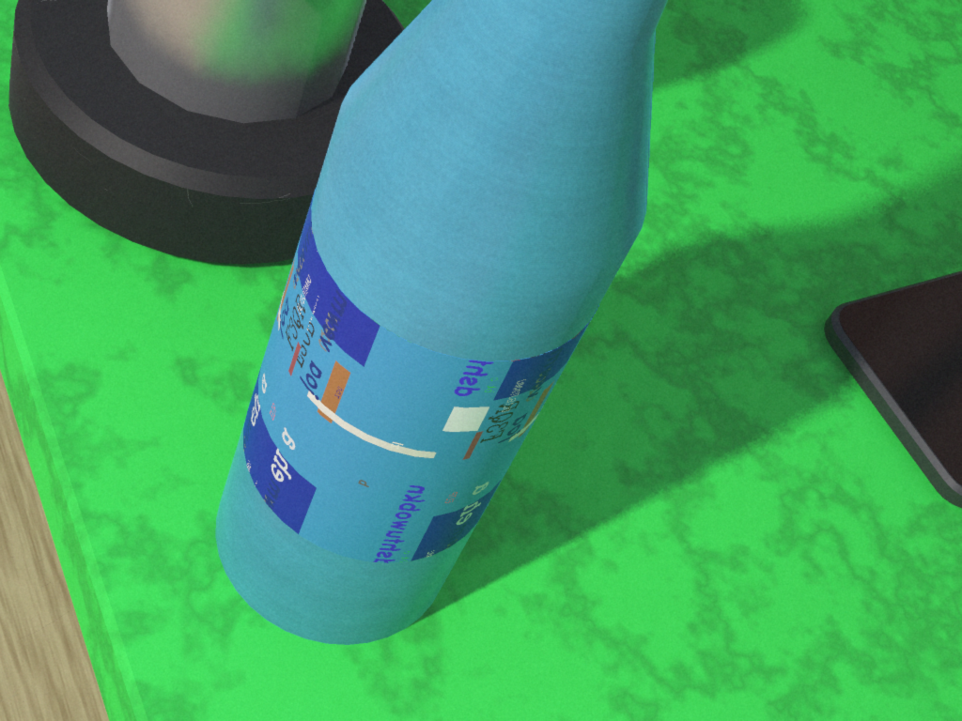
Which one is closer up, the spot at (x=807, y=498) or the spot at (x=571, y=140)?
A: the spot at (x=571, y=140) B: the spot at (x=807, y=498)

A

How far is the spot at (x=191, y=718) from where the picture was taken?
A: 102.5 cm B: 71.2 cm C: 49.4 cm D: 34.3 cm

D

How far back from the lens is the spot at (x=338, y=359)?
A: 29.1 cm B: 17.6 cm

A

Please report the distance between the lens and the spot at (x=405, y=258).
A: 13.8 cm B: 26.4 cm

B

If I'm looking through this camera, how far away is the spot at (x=474, y=549)?
A: 39.4 cm B: 7.0 cm C: 12.5 cm D: 22.2 cm

A

How much is the distance from the spot at (x=191, y=718) to the spot at (x=571, y=140)?
A: 10.0 cm B: 17.1 cm C: 3.5 cm D: 5.9 cm

B

Say whether the spot at (x=123, y=110) is located less than 20 cm from the camera that shot this.
A: No B: Yes

A

What's the length of the vector from the spot at (x=405, y=258) to the spot at (x=338, y=359)?
A: 5.6 cm B: 9.1 cm C: 3.5 cm D: 2.2 cm

C

